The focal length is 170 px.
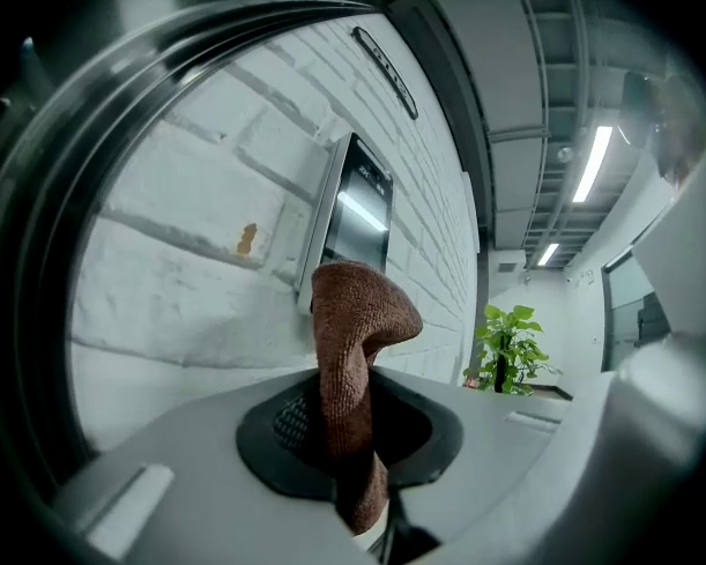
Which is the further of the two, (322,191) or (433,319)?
(433,319)

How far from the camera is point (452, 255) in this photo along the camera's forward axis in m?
0.613

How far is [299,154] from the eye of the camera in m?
0.112

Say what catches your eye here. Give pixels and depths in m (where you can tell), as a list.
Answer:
- plant (511, 348)
- cloth (354, 371): 0.075 m

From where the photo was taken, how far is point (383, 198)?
154 mm

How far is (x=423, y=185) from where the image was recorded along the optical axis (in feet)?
1.136

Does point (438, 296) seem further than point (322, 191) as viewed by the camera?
Yes

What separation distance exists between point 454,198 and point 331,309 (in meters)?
0.958

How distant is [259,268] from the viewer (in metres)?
0.095

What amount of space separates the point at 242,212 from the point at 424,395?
0.430 feet

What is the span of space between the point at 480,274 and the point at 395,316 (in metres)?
3.700

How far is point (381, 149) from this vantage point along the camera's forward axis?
0.207m

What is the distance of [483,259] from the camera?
2959 millimetres

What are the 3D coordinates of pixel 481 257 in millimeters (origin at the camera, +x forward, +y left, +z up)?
(2988, -2514, 500)

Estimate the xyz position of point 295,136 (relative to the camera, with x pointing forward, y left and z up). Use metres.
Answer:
(0.107, 0.043, 0.113)

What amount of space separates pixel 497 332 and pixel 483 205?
8.094 feet

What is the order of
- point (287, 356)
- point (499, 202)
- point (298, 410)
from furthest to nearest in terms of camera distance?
point (499, 202) → point (287, 356) → point (298, 410)

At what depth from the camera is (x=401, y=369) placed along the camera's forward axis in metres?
0.268
